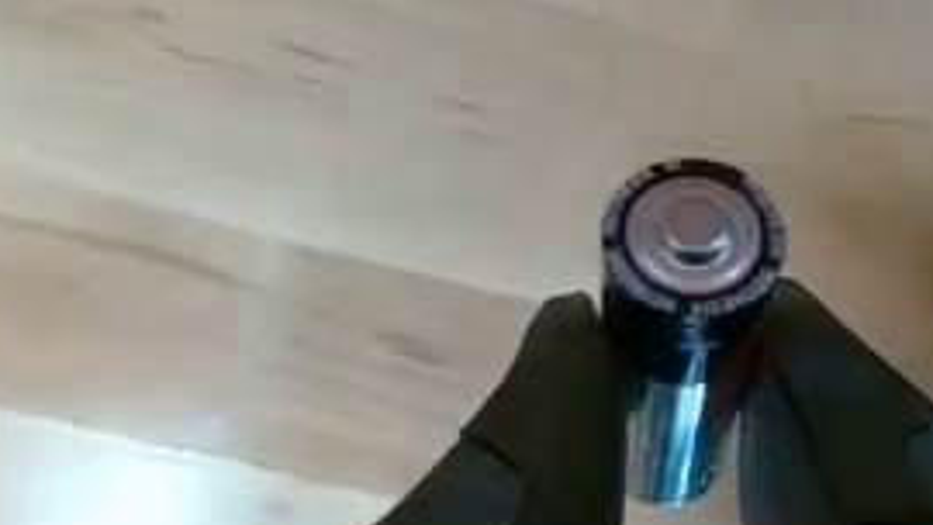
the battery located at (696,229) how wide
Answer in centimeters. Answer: About 1.2 centimeters.
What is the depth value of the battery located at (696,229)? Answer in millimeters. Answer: Looks like 91 millimeters.
